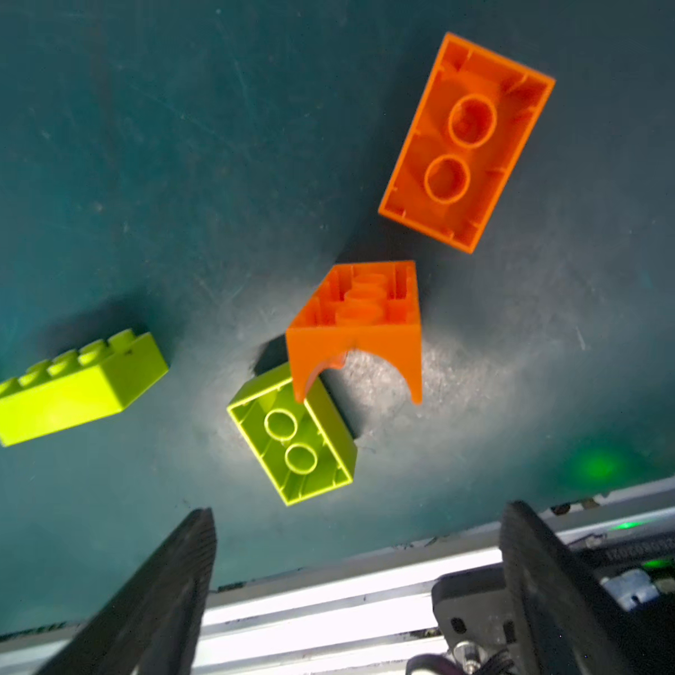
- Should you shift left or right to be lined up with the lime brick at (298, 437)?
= left
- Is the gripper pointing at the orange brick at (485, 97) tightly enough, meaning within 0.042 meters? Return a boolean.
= False
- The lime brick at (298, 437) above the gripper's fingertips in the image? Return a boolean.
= True
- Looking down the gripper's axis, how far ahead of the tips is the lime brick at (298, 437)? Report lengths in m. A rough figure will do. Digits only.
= 0.05
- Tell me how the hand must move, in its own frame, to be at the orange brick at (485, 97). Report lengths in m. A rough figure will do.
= right 0.04, then up 0.09, then forward 0.06
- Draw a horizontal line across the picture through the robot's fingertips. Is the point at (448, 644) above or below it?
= Below
